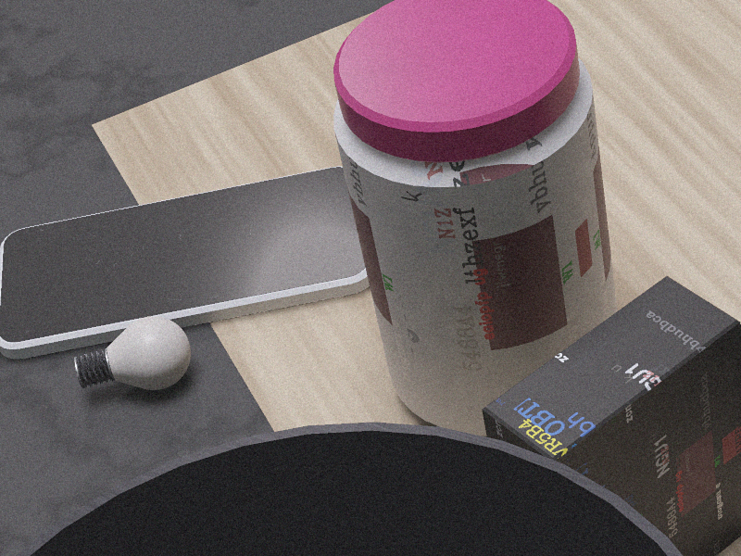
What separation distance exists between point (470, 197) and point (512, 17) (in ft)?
0.20

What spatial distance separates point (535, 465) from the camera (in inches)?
19.06

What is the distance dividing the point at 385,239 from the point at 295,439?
110mm

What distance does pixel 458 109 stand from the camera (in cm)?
56.3

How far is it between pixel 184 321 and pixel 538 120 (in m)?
0.19

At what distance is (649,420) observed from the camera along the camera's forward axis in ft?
1.77

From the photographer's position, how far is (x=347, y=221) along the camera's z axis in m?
0.73

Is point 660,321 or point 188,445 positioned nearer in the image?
point 660,321

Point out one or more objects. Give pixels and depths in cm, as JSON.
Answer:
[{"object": "phone", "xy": [179, 262], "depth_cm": 72.8}]

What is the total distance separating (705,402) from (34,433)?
0.826ft

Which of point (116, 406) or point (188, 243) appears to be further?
point (188, 243)

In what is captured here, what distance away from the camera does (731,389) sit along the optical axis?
0.56 m

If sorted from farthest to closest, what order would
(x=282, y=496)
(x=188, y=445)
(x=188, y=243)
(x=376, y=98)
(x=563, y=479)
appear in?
(x=188, y=243) > (x=188, y=445) > (x=376, y=98) > (x=282, y=496) > (x=563, y=479)

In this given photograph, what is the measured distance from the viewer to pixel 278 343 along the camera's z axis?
27.55 inches

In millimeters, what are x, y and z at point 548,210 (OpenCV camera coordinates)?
(53, -20, 585)

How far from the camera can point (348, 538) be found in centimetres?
53.0

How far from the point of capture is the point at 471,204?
1.883ft

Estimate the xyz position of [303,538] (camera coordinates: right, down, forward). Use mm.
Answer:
(-18, 70, 529)
